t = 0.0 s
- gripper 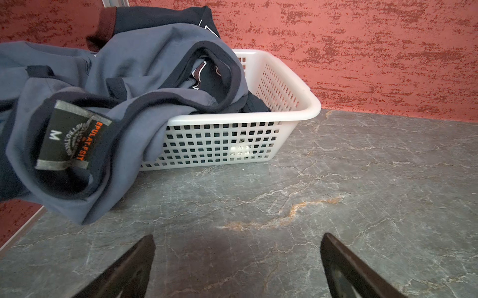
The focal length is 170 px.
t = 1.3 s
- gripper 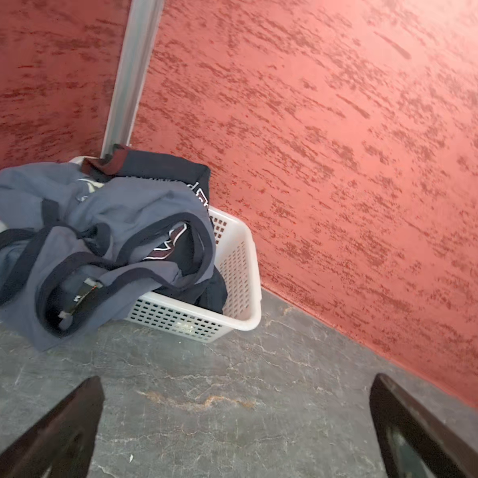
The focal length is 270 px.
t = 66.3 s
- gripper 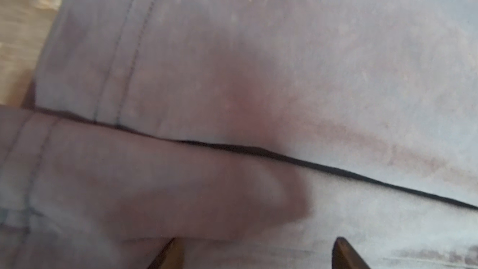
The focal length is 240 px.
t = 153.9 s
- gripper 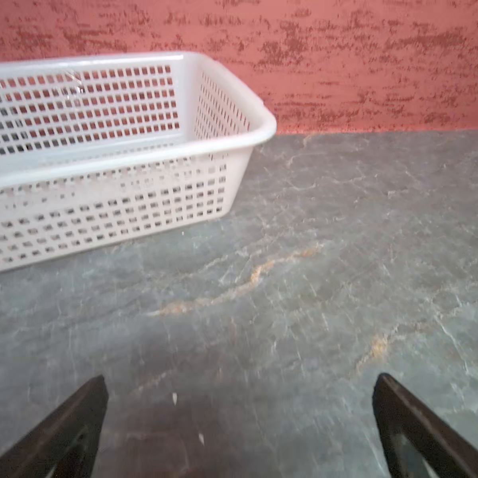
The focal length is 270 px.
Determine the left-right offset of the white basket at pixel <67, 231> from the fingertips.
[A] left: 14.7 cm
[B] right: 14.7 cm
A
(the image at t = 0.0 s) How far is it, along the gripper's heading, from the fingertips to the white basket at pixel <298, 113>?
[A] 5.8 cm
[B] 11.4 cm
B
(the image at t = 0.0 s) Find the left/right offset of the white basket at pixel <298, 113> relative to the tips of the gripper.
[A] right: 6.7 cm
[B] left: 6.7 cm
A
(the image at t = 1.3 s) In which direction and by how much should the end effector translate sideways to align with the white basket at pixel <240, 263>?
Right: 1.4 cm.
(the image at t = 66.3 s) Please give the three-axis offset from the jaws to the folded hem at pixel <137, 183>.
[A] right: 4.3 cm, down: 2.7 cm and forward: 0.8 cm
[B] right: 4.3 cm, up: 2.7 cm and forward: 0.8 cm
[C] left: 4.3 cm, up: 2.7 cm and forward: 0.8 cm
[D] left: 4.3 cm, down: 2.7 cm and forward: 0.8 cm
C
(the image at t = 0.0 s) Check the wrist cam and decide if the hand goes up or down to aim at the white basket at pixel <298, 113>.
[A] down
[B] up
B
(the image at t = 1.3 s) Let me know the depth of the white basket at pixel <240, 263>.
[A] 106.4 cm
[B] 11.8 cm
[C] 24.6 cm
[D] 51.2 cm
D
